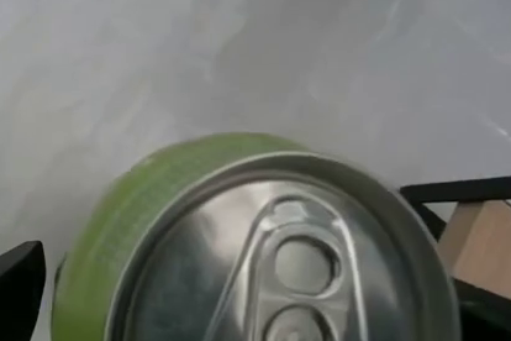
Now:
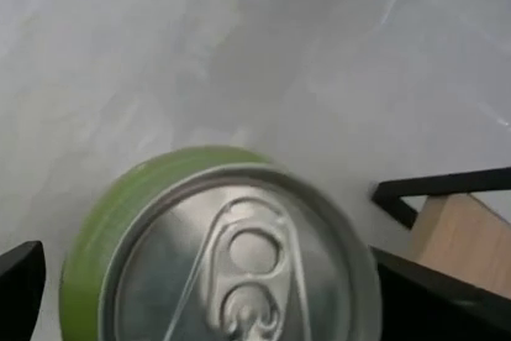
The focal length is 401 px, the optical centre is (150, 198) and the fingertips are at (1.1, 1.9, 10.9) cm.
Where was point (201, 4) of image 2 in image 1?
[207, 3]
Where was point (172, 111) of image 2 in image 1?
[177, 108]
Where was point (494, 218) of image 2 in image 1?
out of view
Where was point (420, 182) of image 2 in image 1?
[447, 187]
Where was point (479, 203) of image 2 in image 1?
out of view
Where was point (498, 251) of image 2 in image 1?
out of view
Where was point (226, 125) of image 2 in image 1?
[234, 124]
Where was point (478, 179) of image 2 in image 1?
out of view
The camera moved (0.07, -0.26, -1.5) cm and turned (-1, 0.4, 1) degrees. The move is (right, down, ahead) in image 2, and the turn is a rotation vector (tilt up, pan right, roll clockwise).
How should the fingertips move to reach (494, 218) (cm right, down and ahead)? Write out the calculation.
Same point in image 1: out of view, so can't triangulate
Depth ≈ 18.0 cm
Right of the camera ≈ 15.7 cm
Down from the camera ≈ 0.9 cm
Offset = (right, down, depth) − fingertips = (15.7, 0.9, 18.0) − (1.1, 1.9, 10.9) = (14.6, -1.0, 7.1) cm
Between the fingers? no
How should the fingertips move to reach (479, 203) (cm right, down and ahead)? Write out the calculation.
Same point in image 1: out of view, so can't triangulate
Depth ≈ 17.8 cm
Right of the camera ≈ 14.8 cm
Down from the camera ≈ 0.2 cm
Offset = (right, down, depth) − fingertips = (14.8, 0.2, 17.8) − (1.1, 1.9, 10.9) = (13.7, -1.7, 6.9) cm
Between the fingers? no
